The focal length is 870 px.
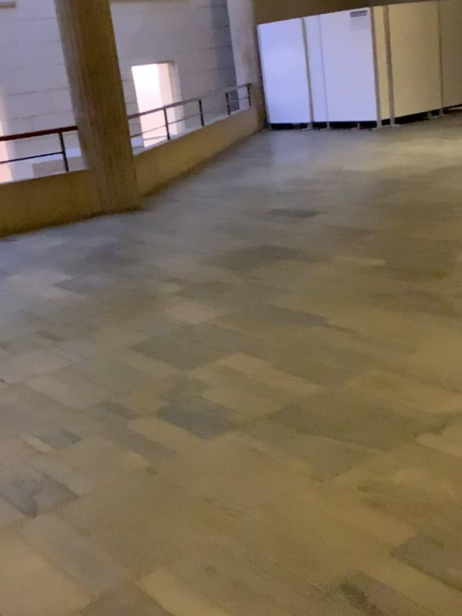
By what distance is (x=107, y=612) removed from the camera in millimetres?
2436

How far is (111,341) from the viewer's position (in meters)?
4.80

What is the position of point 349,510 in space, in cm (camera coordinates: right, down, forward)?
(39, 66, 281)

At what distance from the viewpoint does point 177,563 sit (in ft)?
8.64

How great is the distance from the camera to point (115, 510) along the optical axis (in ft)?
9.81

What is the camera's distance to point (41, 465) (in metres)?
3.42

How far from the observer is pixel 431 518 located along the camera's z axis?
2.70 m

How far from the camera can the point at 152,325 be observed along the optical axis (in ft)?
16.4

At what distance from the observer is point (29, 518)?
302 cm

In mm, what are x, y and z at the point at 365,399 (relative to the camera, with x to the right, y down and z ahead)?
(572, 387, 3657)

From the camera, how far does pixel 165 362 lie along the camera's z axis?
4.37 m
